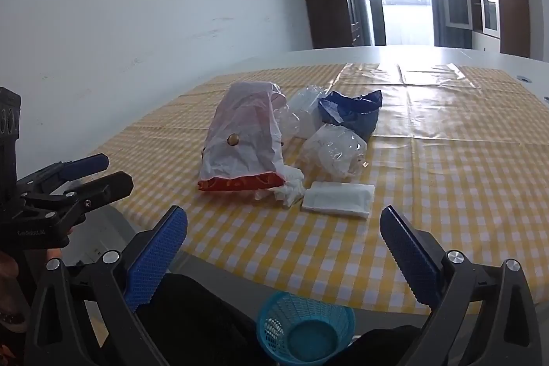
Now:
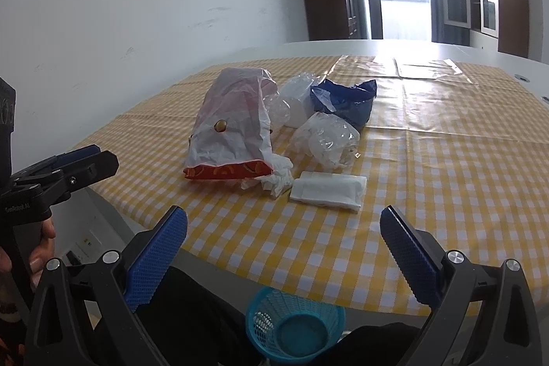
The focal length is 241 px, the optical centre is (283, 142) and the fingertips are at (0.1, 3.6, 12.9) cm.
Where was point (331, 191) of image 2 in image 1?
[341, 200]
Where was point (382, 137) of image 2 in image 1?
[389, 145]
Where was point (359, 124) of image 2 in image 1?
[366, 134]
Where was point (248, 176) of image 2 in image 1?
[261, 187]
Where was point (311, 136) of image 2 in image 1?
[321, 147]
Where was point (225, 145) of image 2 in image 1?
[238, 158]
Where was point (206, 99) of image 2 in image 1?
[217, 113]
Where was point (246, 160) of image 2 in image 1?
[259, 172]
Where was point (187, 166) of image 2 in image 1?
[201, 179]
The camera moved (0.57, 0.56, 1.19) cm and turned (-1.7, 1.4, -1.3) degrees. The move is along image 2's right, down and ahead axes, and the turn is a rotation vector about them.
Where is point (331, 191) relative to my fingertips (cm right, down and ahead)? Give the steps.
In image 1: (341, 200)
Lens distortion: small
Without the rotation = (341, 200) rotated by (1.7, -1.4, 1.3) degrees = (333, 193)
Parallax in x = 333 - 331 = 2 px, too small to triangulate
Estimated depth ~ 23.5 cm
Right of the camera ~ 4.9 cm
Down from the camera ~ 5.0 cm
From the fingertips = (right, down, depth) - fingertips = (4.9, 5.0, 23.5) - (0.1, 3.6, 12.9) = (4.8, 1.4, 10.6) cm
Between the fingers? no
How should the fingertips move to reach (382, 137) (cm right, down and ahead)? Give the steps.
In image 1: (389, 145)
Lens distortion: small
Without the rotation = (389, 145) rotated by (1.7, -1.4, 1.3) degrees = (382, 140)
Parallax in y = 140 - 137 = 3 px, too small to triangulate
Estimated depth ~ 32.2 cm
Right of the camera ~ 14.2 cm
Down from the camera ~ -0.7 cm
From the fingertips = (right, down, depth) - fingertips = (14.2, -0.7, 32.2) - (0.1, 3.6, 12.9) = (14.1, -4.3, 19.3) cm
Between the fingers? no
